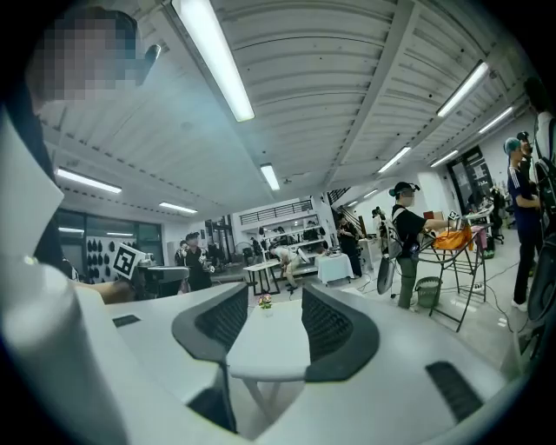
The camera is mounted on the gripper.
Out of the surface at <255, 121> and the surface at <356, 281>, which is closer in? Looks like the surface at <255, 121>.
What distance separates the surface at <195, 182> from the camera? About 2.66 m from the camera.
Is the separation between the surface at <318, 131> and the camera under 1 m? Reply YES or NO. NO
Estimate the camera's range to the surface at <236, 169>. 2.66 m or so.
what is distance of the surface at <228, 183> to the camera Close to 3.16 m.
